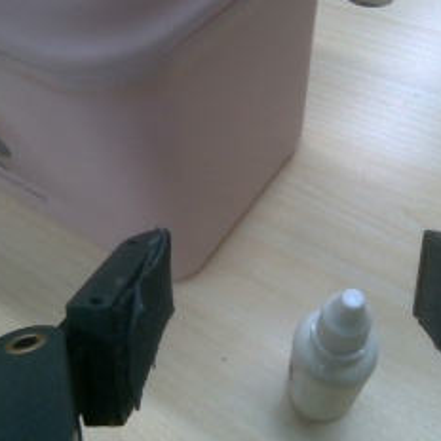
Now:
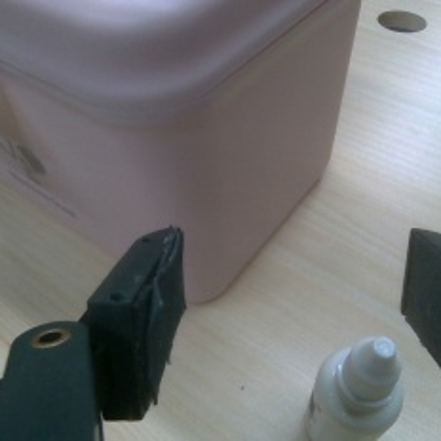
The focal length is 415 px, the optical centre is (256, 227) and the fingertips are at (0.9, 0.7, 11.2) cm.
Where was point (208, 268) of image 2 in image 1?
[185, 246]
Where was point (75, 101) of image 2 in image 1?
[30, 70]
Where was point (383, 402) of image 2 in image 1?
[357, 354]
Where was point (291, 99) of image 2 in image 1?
[256, 69]
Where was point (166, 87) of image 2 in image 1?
[123, 49]
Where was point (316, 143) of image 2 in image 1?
[286, 116]
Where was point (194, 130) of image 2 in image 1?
[157, 96]
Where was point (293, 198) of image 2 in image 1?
[267, 173]
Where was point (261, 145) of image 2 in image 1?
[228, 115]
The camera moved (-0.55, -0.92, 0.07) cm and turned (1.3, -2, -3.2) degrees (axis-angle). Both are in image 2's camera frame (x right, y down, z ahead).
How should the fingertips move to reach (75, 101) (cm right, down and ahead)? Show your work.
Same point in image 1: (30, 70)
Lens distortion: small
Corrected for the turn = (30, 70) rotated by (-1.3, 2, 3.2) degrees = (59, 72)
Shift in y = 72 − 101 = -29 px
Pixels from centre = 72 − 227 = -155 px
Depth = (focal length × move down − pixels from centre × move ahead) / shift = (415 × (-0.92) − (-155) × 0.07) / (-29) = (-381.8 − (-10.85)) / (-29) = -370.95 / (-29) = 12.8 cm
Right of the camera = (x − centre x) × depth / focal length = (75 − 256) × 12.8 / 415 = -5.6 cm
Down from the camera = (y − centre y) × depth / focal length = (101 − 227) × 12.8 / 415 = -3.9 cm
From the fingertips = (right, down, depth) − fingertips = (-5.6, -3.9, 12.8) − (0.9, 0.7, 11.2) = (-6.5, -4.6, 1.6) cm
Between the fingers? no
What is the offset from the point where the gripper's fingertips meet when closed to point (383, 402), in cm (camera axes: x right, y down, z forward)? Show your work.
Same point in image 1: (357, 354)
Lens distortion: small
Corrected for the turn = (357, 354) rotated by (-1.3, 2, 3.2) degrees = (366, 372)
Shift in y = 372 − 402 = -30 px
Pixels from centre = 372 − 227 = 145 px
Depth = (focal length × move down − pixels from centre × move ahead) / shift = (415 × (-0.92) − 145 × 0.07) / (-30) = (-381.8 − 10.15) / (-30) = -391.95 / (-30) = 13.1 cm
Right of the camera = (x − centre x) × depth / focal length = (383 − 256) × 13.1 / 415 = 4.0 cm
Down from the camera = (y − centre y) × depth / focal length = (402 − 227) × 13.1 / 415 = 5.5 cm
From the fingertips = (right, down, depth) − fingertips = (4.0, 5.5, 13.1) − (0.9, 0.7, 11.2) = (3.1, 4.8, 1.9) cm
Between the fingers? no
